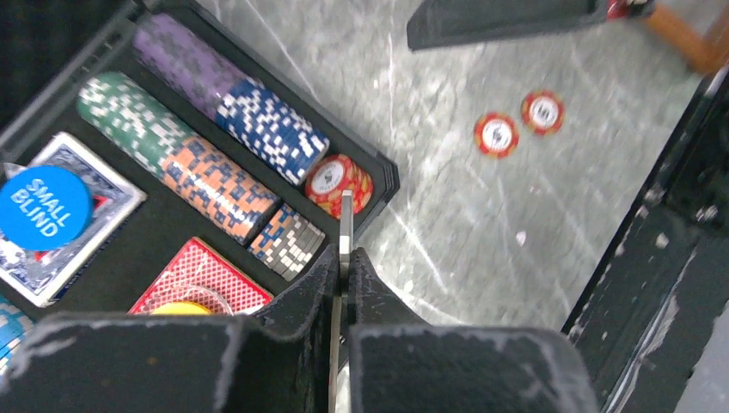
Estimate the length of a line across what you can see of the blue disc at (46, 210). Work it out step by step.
Physical size ≈ 5.0 cm
Opposite edges: (46, 165), (46, 250)
Size in the image = 250 - 165 = 85 px
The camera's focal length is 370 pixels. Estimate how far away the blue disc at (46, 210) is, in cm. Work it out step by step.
Distance from the camera = focal length · physical size / size in the image = 370 · 5.0 / 85 = 21.8 cm
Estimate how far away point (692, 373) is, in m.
0.32
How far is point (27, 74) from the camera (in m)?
0.24
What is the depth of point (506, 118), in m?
0.32
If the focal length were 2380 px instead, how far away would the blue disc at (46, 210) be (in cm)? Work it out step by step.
Distance from the camera = focal length · physical size / size in the image = 2380 · 5.0 / 85 = 140.0 cm
